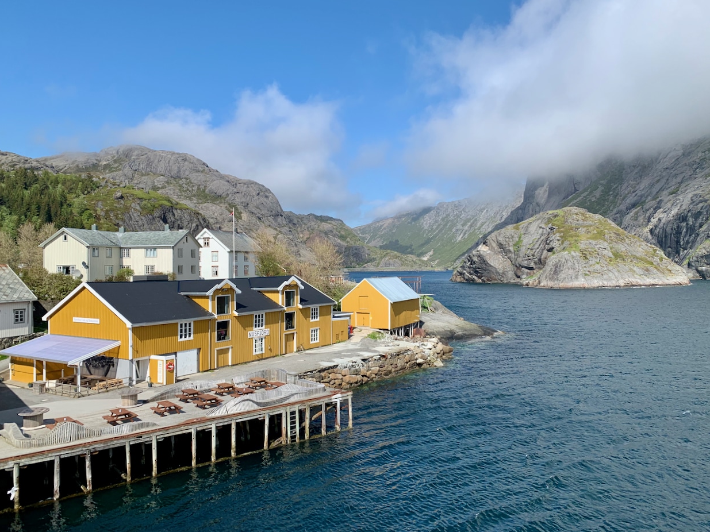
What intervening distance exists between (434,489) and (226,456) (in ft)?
41.0

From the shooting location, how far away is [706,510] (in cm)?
2493

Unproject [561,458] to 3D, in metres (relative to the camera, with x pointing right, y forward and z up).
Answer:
(12.71, 31.30, -11.86)

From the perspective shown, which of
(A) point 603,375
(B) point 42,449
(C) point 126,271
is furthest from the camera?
(C) point 126,271

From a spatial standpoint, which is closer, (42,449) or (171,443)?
(42,449)

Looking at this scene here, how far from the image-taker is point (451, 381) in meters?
50.5

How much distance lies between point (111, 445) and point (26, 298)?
2874cm

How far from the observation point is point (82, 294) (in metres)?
39.6

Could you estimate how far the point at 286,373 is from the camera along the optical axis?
3942 cm

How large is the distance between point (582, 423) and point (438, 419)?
10488mm

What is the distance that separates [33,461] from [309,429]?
16655 millimetres

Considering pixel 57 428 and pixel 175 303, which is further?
pixel 175 303

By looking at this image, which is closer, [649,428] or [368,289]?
[649,428]

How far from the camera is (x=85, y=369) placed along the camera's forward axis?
38806 millimetres

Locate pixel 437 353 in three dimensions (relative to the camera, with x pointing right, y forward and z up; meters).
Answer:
(9.95, 61.12, -10.50)

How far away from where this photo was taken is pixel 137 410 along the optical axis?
30.8m

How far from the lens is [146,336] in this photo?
37.7m

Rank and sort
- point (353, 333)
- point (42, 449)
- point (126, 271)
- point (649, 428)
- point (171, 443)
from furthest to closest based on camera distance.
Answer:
point (126, 271)
point (353, 333)
point (649, 428)
point (171, 443)
point (42, 449)

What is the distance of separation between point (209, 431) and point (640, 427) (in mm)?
29885

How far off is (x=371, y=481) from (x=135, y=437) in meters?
12.8

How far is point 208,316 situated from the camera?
4225 cm

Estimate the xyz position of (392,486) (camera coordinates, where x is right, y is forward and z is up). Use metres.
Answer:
(2.04, 27.36, -11.90)

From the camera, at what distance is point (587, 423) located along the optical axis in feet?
123
